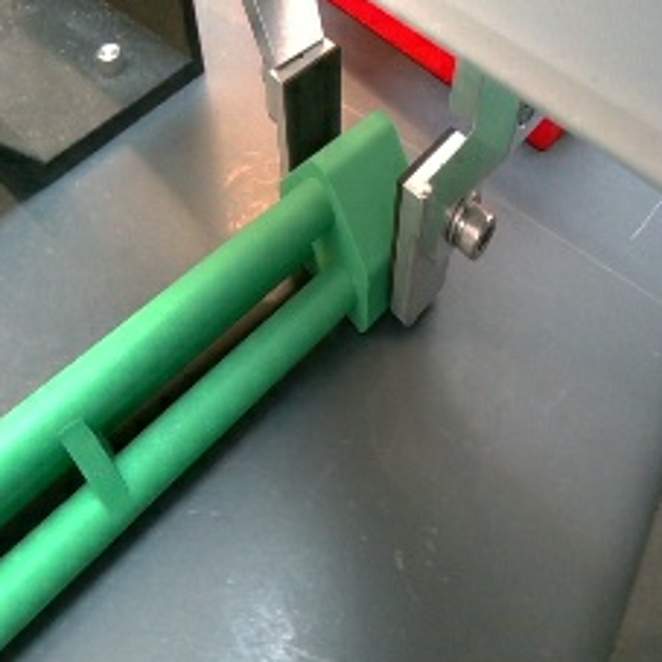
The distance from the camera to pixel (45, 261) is 15.5 cm.
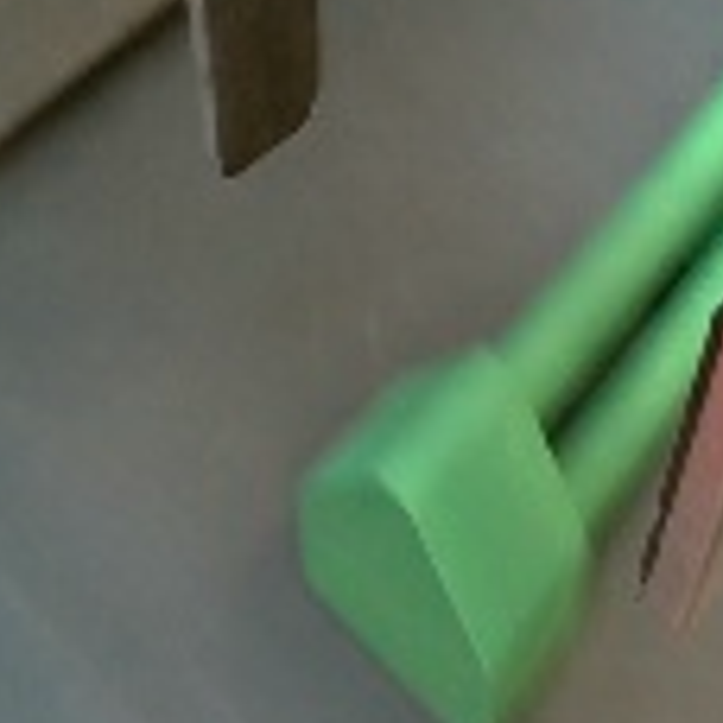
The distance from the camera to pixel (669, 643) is 16.6 cm.
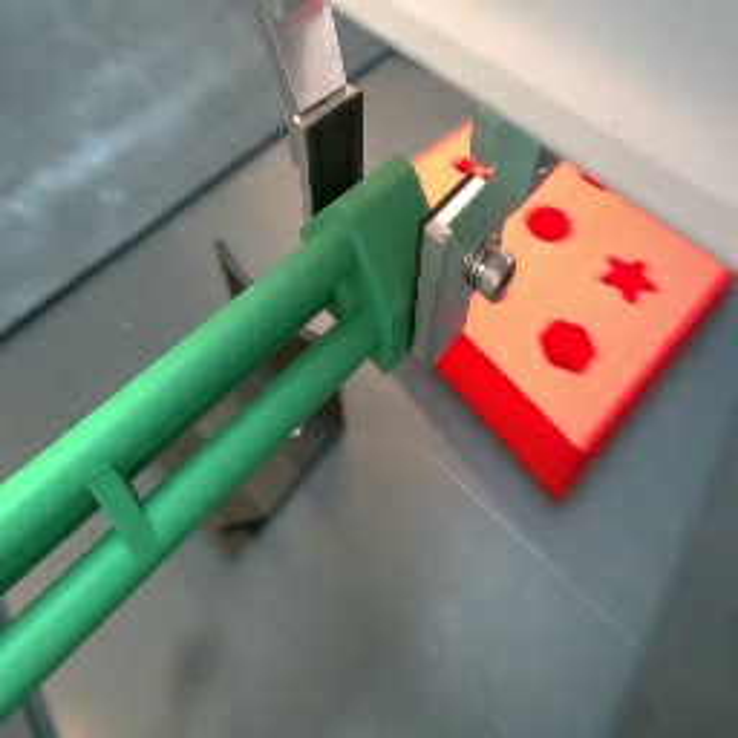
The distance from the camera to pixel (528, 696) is 24.2 cm.
